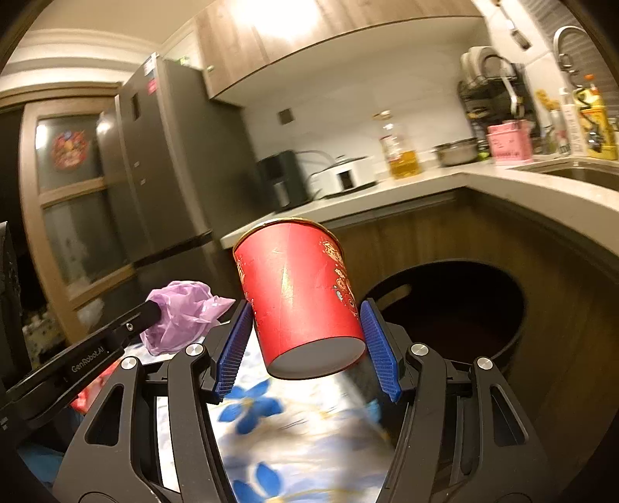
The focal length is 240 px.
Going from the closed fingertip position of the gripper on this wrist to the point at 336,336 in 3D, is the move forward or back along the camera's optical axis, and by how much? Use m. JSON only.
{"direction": "back", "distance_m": 0.034}

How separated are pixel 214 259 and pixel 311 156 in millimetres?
801

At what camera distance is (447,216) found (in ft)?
2.30

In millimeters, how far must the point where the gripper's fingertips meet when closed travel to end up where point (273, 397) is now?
227

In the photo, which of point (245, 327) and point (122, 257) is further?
point (122, 257)

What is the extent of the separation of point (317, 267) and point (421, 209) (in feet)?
2.39

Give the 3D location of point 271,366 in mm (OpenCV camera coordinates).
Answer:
(-16, 56, 100)

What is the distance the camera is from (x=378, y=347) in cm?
8.6

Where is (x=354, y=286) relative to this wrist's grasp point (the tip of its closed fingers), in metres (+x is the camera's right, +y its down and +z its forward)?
(0.184, 0.118, 0.758)

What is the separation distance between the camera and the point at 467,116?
0.95 metres

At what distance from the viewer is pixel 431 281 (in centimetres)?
33.8

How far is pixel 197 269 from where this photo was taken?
0.94 metres

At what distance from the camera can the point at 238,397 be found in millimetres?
278

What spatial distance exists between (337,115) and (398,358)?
1.38 meters

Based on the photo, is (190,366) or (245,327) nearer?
(190,366)

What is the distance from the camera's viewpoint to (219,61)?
0.91 metres

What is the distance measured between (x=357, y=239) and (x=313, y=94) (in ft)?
3.13

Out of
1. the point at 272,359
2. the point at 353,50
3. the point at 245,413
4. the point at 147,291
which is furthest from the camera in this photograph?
the point at 147,291

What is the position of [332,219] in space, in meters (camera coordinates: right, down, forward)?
(0.091, -0.095, 0.833)

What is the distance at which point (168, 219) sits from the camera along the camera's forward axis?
35.26 inches

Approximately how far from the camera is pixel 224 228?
3.348 ft

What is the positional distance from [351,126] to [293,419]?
4.370ft

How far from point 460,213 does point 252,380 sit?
78.3 centimetres

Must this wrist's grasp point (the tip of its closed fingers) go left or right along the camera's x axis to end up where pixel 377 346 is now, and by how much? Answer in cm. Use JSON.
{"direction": "right", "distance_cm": 2.8}

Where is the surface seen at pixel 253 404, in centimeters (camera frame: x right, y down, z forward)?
(-7.3, 21.5, 26.3)

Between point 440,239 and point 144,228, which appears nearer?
point 440,239

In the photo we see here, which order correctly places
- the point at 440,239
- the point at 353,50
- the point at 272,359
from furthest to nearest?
1. the point at 353,50
2. the point at 440,239
3. the point at 272,359
